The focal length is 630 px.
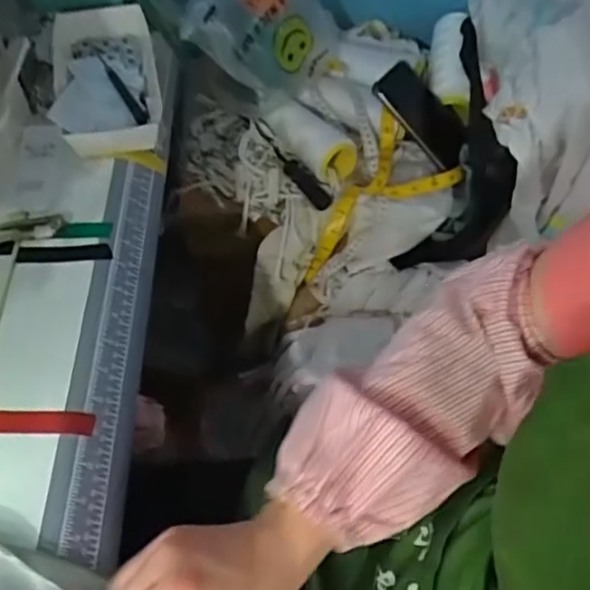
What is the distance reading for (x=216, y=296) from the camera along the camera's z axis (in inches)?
38.12

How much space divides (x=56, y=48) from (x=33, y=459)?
0.46m

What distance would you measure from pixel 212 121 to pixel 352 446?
627 mm

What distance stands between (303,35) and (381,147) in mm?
177

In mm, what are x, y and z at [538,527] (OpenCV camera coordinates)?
(100, 96, 255)

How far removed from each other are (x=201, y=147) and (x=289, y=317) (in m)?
0.26

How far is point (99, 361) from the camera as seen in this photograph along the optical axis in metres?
0.48

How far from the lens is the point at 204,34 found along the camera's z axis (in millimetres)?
722

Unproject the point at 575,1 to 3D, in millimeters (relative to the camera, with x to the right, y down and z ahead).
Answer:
(332, -347, 765)

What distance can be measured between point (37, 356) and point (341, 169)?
1.618 ft

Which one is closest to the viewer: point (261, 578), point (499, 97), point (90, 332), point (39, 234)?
point (261, 578)

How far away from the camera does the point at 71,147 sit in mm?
592

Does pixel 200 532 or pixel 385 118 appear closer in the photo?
pixel 200 532

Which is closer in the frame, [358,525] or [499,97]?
[358,525]

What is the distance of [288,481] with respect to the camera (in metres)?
0.40

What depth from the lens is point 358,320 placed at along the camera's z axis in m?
0.82

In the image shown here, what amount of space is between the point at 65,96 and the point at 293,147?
33.5 cm

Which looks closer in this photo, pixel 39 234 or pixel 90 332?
pixel 90 332

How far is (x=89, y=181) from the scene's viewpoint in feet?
1.91

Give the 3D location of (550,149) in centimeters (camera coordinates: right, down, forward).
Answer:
(30.0, -17.0, 74.8)

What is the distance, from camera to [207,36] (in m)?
0.73

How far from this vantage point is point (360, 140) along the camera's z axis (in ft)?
2.80

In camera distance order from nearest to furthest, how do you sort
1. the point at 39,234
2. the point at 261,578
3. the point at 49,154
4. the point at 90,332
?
1. the point at 261,578
2. the point at 90,332
3. the point at 39,234
4. the point at 49,154
